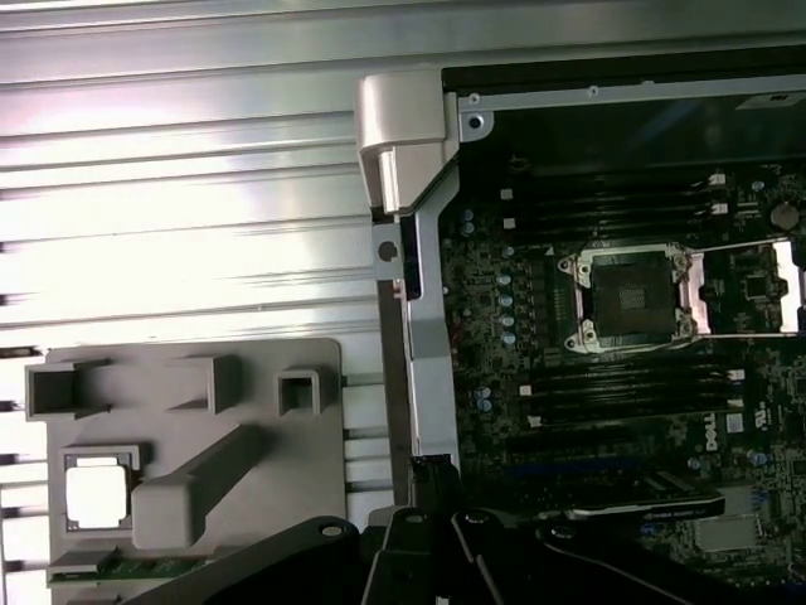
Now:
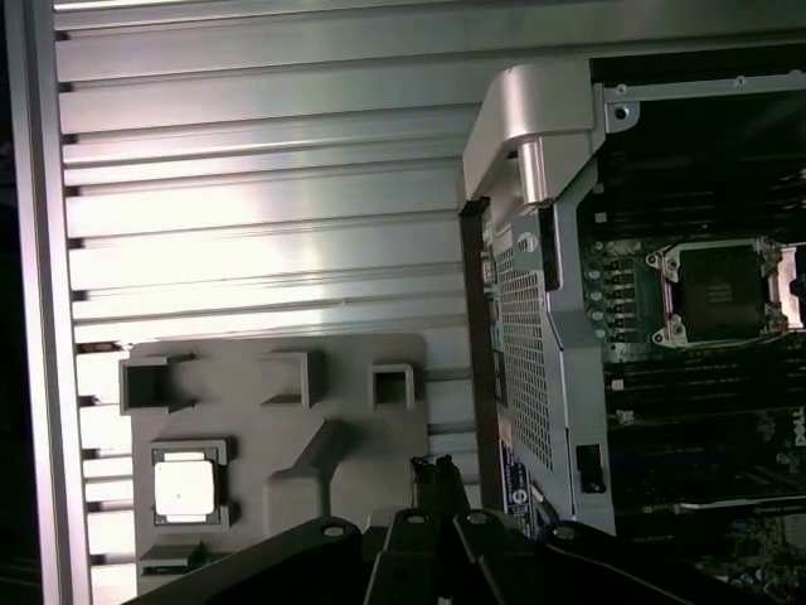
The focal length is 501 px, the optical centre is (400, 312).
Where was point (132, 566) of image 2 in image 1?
[43, 572]
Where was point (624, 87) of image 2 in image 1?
[476, 96]
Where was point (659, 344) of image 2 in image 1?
[571, 350]
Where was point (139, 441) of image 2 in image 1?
[53, 447]
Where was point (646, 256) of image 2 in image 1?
[559, 261]
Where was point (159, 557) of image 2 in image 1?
[70, 563]
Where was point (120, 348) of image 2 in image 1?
[39, 353]
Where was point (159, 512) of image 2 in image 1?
[71, 518]
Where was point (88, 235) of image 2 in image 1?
[10, 239]
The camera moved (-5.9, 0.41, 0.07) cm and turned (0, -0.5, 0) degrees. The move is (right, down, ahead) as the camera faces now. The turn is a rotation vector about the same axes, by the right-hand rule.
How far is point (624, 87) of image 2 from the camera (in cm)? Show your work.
Match in image 1: (476, 96)
Lens distortion: small
With the camera's turn undone = (476, 96) rotated by (0, 0.5, 0) degrees = (480, 96)
Parallax in x = 480 - 624 = -144 px
Pixels from centre = 480 - 400 = 80 px
Depth = (focal length * move right - pixels from centre * move ahead) / parallax = (501 * (-5.9) - 80 * 0.07) / (-144) = (-2955.9 - 5.6) / (-144) = -2961.5 / (-144) = 20.6 cm
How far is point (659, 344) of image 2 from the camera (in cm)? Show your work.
Match in image 1: (571, 350)
Lens distortion: small
With the camera's turn undone = (571, 350) rotated by (0, 0.5, 0) degrees = (576, 350)
Parallax in x = 576 - 659 = -83 px
Pixels from centre = 576 - 400 = 176 px
Depth = (focal length * move right - pixels from centre * move ahead) / parallax = (501 * (-5.9) - 176 * 0.07) / (-83) = (-2955.9 - 12.32) / (-83) = -2968.22 / (-83) = 35.8 cm
